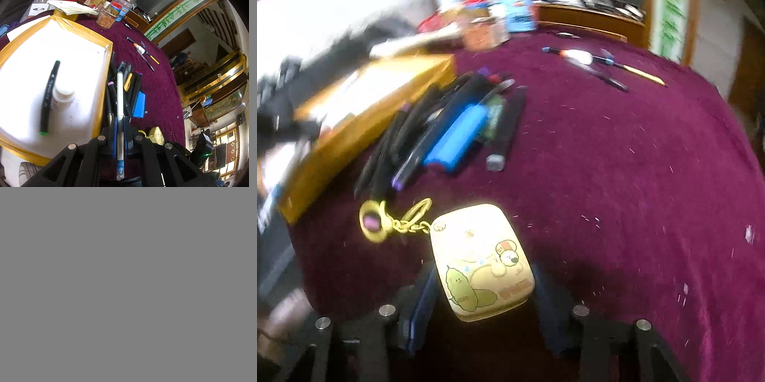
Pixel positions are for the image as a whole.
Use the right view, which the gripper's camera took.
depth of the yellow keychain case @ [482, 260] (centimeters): 10.5
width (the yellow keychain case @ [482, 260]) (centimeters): 4.2
